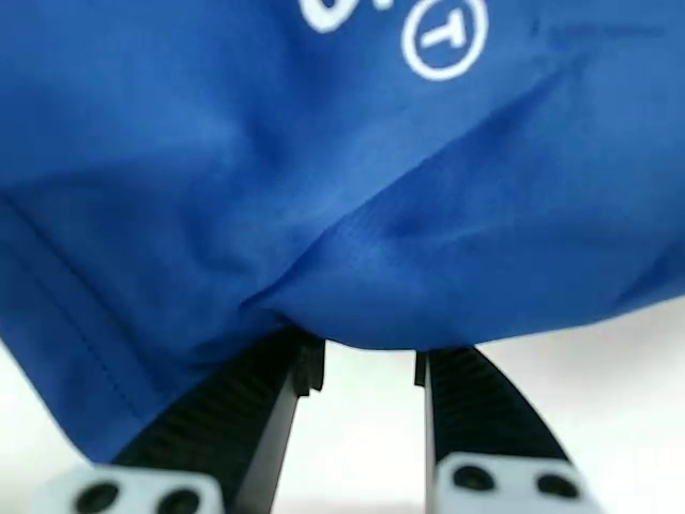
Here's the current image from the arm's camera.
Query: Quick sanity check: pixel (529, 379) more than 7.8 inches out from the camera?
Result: Nope.
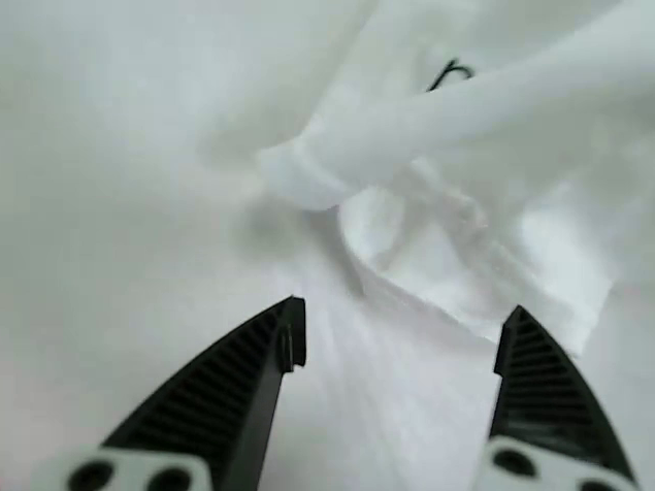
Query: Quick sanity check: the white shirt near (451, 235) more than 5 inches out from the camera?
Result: Yep.
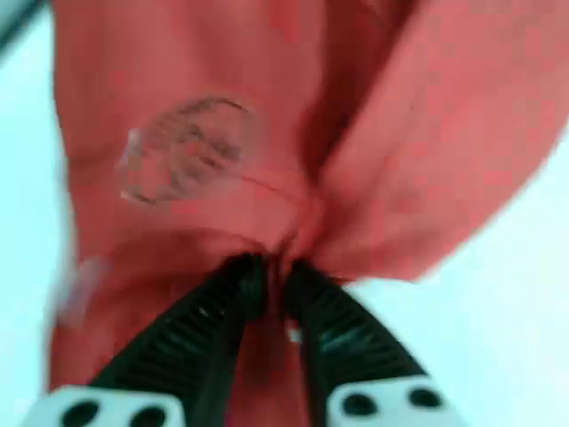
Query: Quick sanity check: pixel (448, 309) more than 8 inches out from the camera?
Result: Nope.
